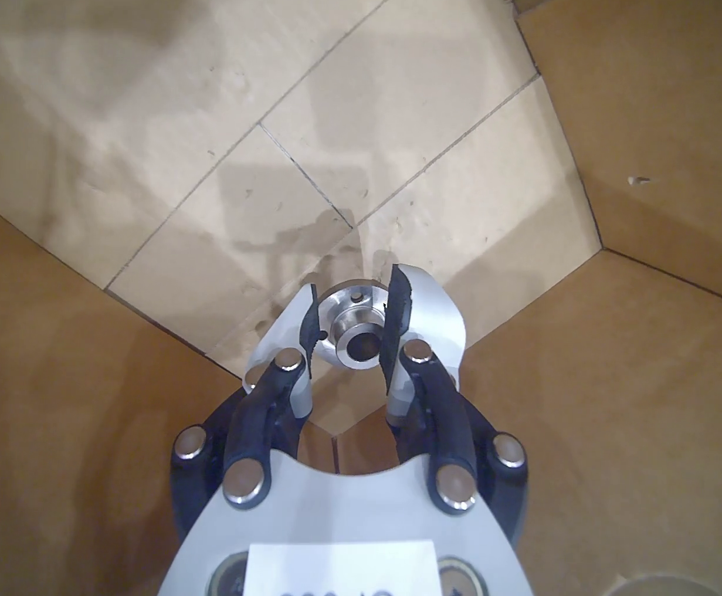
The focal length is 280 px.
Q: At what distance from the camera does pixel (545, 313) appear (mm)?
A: Around 168 mm
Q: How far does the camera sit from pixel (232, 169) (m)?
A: Around 0.119 m
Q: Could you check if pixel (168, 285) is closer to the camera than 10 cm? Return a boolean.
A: False
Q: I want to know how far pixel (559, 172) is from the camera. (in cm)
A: Around 14.4 cm
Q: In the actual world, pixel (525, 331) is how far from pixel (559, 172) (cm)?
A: Around 9.2 cm
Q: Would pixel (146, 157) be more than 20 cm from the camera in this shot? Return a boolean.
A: False
